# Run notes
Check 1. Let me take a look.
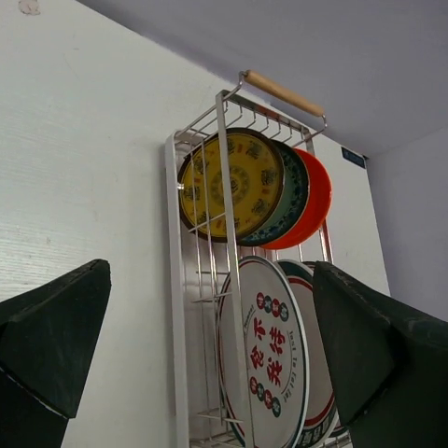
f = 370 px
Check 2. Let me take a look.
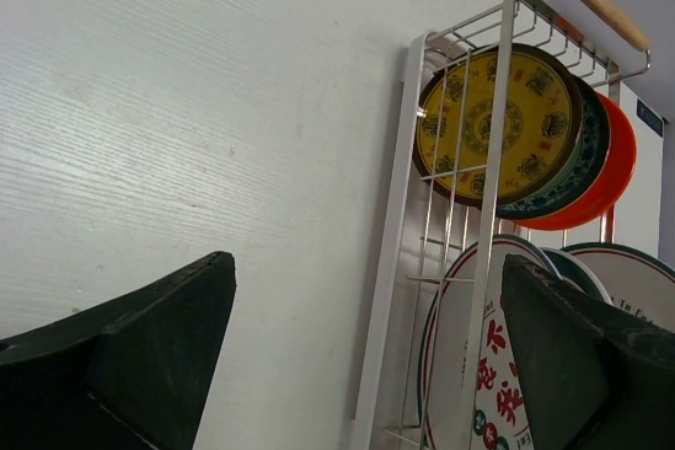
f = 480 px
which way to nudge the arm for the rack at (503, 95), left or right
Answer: right
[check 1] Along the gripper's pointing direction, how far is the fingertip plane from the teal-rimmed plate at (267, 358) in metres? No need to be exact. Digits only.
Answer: 0.05
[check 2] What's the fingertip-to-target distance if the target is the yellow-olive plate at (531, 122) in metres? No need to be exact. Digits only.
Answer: 0.31
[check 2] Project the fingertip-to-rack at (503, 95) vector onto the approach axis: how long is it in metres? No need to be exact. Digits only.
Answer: 0.22
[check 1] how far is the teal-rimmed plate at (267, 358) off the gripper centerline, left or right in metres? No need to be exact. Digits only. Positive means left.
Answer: -0.05
